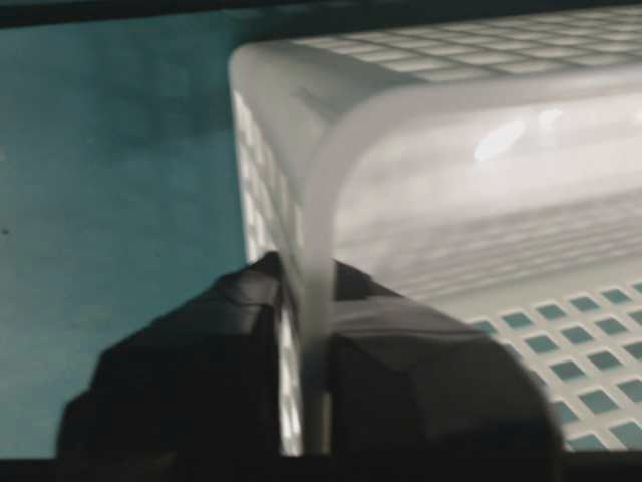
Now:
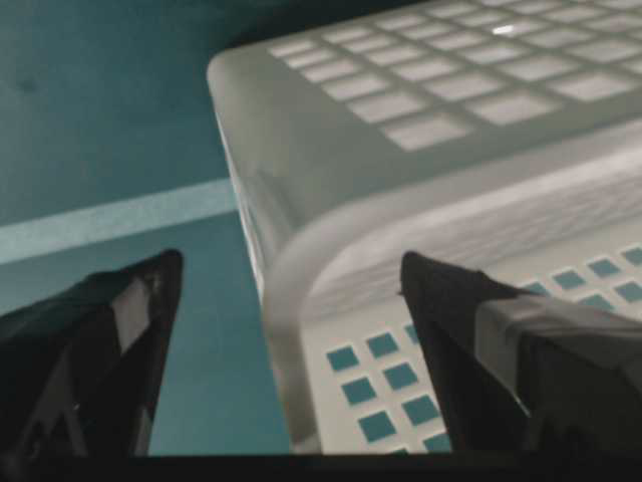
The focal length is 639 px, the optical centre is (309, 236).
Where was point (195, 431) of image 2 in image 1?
out of view
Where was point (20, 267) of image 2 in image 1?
out of view
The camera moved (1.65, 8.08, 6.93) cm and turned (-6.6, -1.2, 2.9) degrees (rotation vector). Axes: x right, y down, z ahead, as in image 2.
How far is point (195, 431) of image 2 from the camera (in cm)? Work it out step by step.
Same point in image 1: out of view, so can't triangulate
Depth by eye ≈ 27.0 cm
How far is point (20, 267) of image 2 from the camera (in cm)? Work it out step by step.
Same point in image 1: out of view, so can't triangulate
Depth by eye ≈ 20.9 cm
